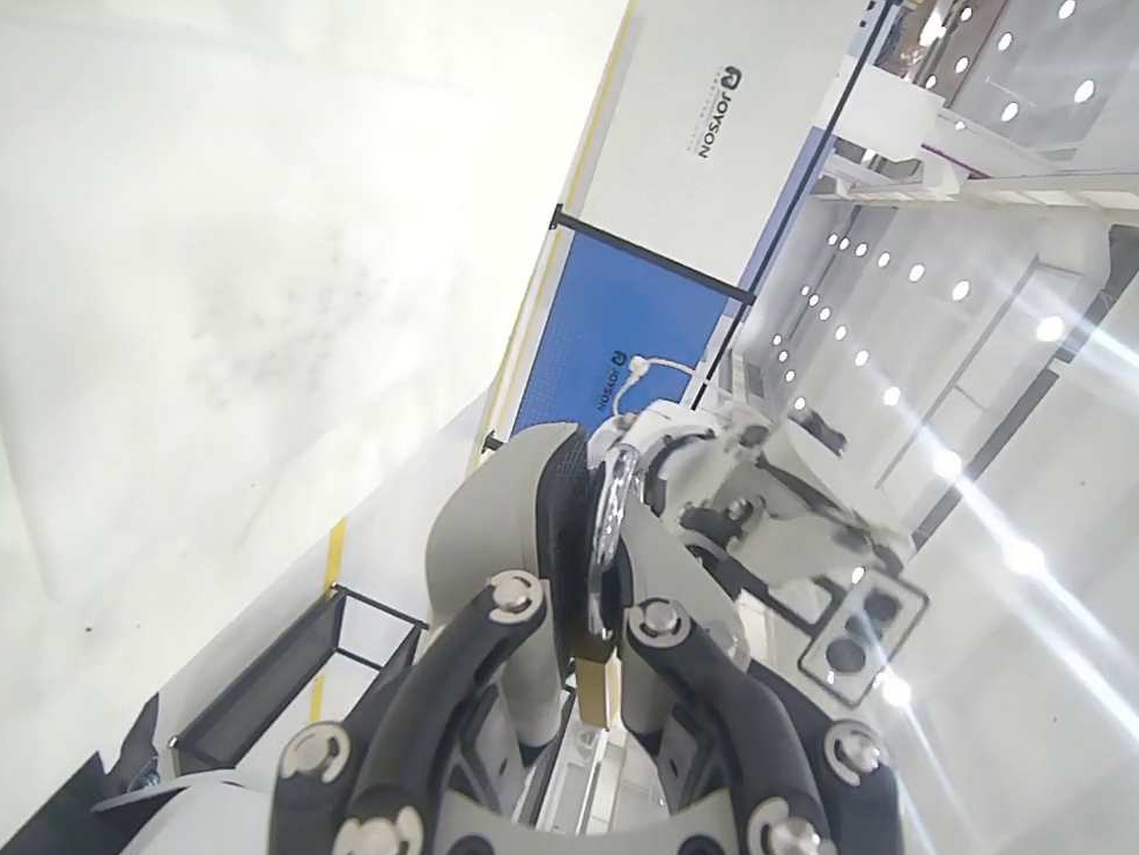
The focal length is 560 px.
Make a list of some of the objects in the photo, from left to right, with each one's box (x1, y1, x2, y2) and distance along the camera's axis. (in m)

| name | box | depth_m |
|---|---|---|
| black metal frame | [169, 584, 429, 775] | 2.277 |
| blue partition panel | [513, 235, 727, 432] | 3.412 |

